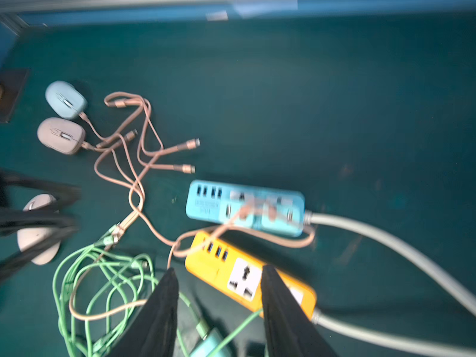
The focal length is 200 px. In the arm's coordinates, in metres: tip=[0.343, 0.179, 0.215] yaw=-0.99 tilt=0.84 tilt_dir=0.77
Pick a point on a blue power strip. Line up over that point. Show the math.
Blue power strip: pixel (215, 200)
Spot straight below the gripper: (243, 260)
Offset right in the image ≈ -0.037 m
Offset up in the image ≈ 0.076 m
Image right, in the arm's axes = (cos(yaw), sin(yaw)) = (cos(-0.99), sin(-0.99)) = (0.549, -0.836)
Image up, in the arm's axes = (-sin(yaw), cos(yaw)) = (0.836, 0.549)
Move = offset right × image right + offset up × image up = -0.037 × (0.549, -0.836) + 0.076 × (0.836, 0.549) = (0.043, 0.073) m
Target = tip + move = (0.343, 0.179) + (0.043, 0.073) = (0.386, 0.252) m
Distance to move = √(0.043² + 0.073²) = 0.085 m
Already lined up (within 0.02 m)? 0.085 ≥ 0.02, so no
